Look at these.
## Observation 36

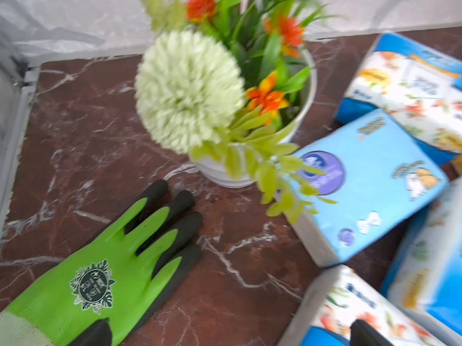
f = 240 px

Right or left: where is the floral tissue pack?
Right.
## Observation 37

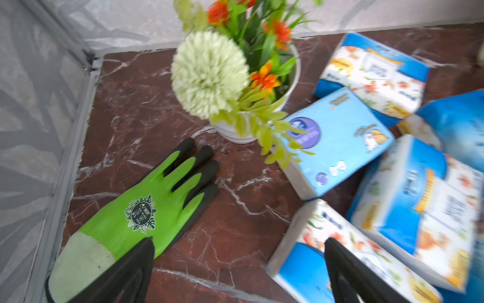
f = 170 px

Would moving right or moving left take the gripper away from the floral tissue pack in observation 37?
Left.
